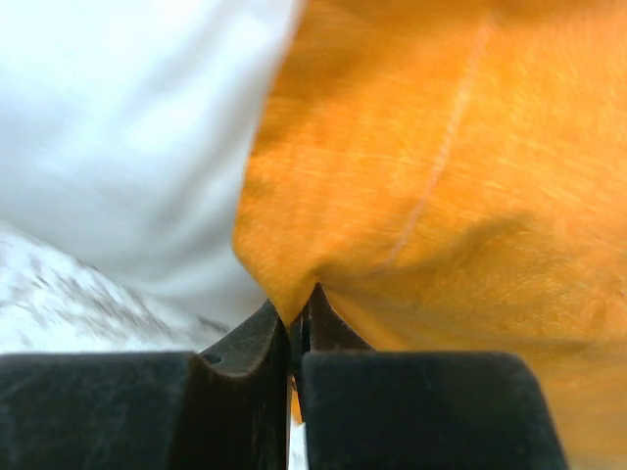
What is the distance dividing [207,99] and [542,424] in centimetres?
16.4

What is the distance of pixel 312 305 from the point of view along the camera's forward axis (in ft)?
0.362

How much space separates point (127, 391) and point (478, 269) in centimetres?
18.9

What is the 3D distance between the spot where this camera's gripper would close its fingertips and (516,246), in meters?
0.116

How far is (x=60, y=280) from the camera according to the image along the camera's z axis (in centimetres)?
39.0

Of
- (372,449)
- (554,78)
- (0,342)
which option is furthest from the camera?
(0,342)

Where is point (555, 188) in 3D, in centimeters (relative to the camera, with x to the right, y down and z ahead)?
(11.8, -2.4, 18.7)

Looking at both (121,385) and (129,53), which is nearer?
(121,385)

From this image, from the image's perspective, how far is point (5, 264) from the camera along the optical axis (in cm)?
38.8

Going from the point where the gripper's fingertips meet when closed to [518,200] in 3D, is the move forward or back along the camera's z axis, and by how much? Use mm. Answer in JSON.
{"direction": "forward", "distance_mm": 35}

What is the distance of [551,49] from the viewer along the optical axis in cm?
17.9

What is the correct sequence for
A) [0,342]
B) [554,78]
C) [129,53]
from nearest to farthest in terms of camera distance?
[129,53] < [554,78] < [0,342]

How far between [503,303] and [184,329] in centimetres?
30.5

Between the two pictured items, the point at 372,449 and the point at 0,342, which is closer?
the point at 372,449

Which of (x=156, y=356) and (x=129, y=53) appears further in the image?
(x=129, y=53)

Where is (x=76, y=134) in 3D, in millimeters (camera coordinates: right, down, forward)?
(-107, -46, 172)

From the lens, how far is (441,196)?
0.182 m

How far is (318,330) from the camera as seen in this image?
91 mm

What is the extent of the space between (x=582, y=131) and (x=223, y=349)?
19.6 centimetres

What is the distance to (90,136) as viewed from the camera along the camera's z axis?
17.2cm

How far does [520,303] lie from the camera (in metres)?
0.197

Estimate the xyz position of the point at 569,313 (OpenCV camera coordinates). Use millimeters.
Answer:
(132, 40, 198)

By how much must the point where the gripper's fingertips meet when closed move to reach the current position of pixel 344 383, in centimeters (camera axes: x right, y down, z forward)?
(0.9, -0.6, -11.7)

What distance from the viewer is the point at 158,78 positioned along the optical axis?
156mm

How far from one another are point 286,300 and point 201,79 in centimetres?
10.4

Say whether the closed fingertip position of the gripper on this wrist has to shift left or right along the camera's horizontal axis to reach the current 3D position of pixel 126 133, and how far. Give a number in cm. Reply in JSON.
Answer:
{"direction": "left", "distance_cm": 7.7}
